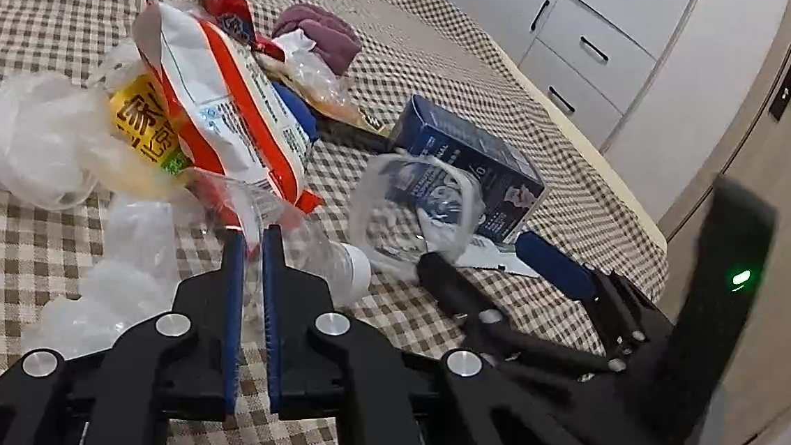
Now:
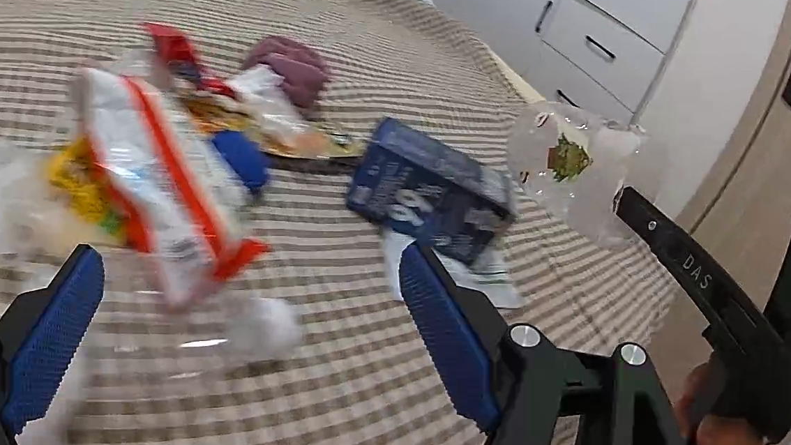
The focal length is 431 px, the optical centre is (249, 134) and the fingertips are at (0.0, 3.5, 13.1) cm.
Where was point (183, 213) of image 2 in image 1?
[256, 154]
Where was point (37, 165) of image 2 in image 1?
[91, 102]
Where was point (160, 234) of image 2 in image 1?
[235, 175]
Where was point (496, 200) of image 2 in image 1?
[534, 180]
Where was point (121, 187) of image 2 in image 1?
[196, 124]
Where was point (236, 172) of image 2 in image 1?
[298, 122]
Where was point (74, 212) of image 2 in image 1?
[134, 152]
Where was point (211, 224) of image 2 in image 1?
[283, 168]
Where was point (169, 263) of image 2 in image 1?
[245, 204]
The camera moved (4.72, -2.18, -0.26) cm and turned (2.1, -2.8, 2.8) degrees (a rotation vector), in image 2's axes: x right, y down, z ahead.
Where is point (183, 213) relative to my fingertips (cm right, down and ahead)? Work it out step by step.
In image 1: (256, 154)
Lens distortion: small
Corrected for the turn = (256, 154) rotated by (-2.1, 2.8, -2.8) degrees = (278, 169)
Shift in x = 278 - 183 = 95 px
Pixels from centre = 278 - 249 = 29 px
Depth = (focal length · move right - pixels from centre · move ahead) / shift = (431 · 4.72 - 29 · (-0.26)) / 95 = (2034.32 - (-7.54)) / 95 = 2041.86 / 95 = 21.5 cm
Right of the camera = (x - centre x) · depth / focal length = (183 - 249) · 21.5 / 431 = -3.3 cm
Down from the camera = (y - centre y) · depth / focal length = (213 - 134) · 21.5 / 431 = 3.9 cm
Offset = (right, down, depth) - fingertips = (-3.3, 3.9, 21.5) - (0.0, 3.5, 13.1) = (-3.3, 0.4, 8.4) cm
Between the fingers? no
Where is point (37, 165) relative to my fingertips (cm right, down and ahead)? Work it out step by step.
In image 1: (91, 102)
Lens distortion: too large to triangulate
Depth by eye ≈ 20.9 cm
Right of the camera ≈ -11.3 cm
Down from the camera ≈ 1.6 cm
Offset = (right, down, depth) - fingertips = (-11.3, 1.6, 20.9) - (0.0, 3.5, 13.1) = (-11.3, -1.9, 7.8) cm
Between the fingers? no
